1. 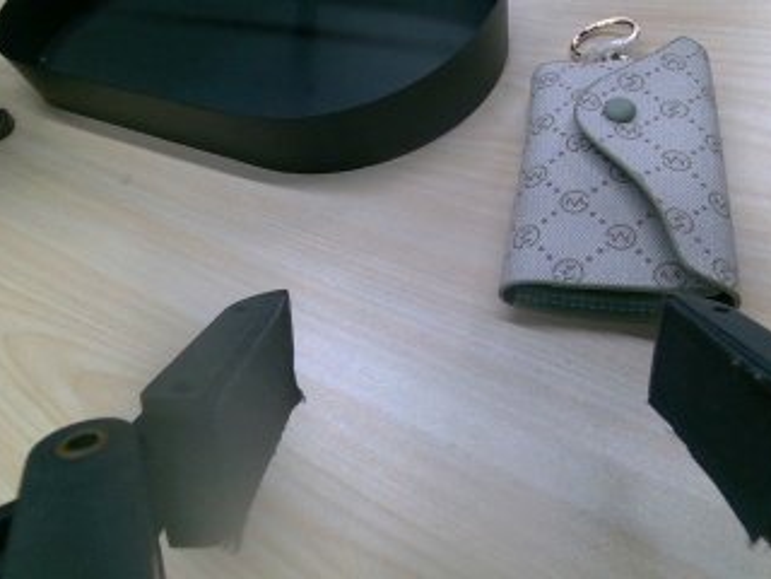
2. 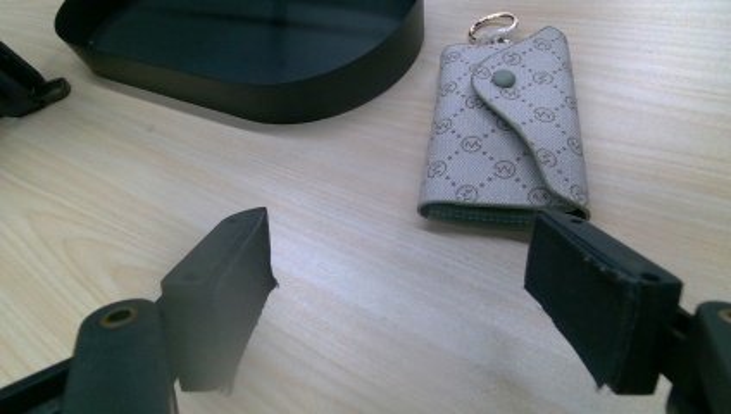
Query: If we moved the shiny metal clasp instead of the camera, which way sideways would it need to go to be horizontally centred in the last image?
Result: left
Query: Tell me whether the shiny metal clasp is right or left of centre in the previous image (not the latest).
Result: right
